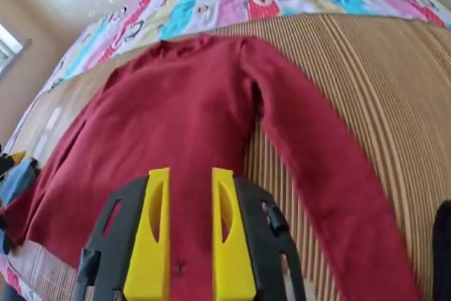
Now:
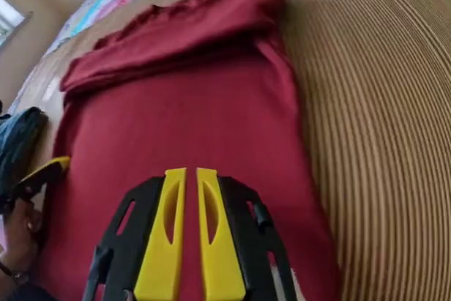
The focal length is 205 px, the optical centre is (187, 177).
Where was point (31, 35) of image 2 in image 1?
[30, 63]
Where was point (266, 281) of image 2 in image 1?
on the gripper
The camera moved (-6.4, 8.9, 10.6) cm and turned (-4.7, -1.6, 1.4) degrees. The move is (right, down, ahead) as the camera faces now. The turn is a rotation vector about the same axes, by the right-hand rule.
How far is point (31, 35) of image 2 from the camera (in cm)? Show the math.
Match in image 1: (30, 63)
Lens distortion: too large to triangulate
Depth by eye ≈ 96.1 cm
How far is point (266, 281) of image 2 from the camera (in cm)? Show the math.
Match in image 1: it moves with the camera, so can't triangulate
Depth by eye ≈ 6.2 cm
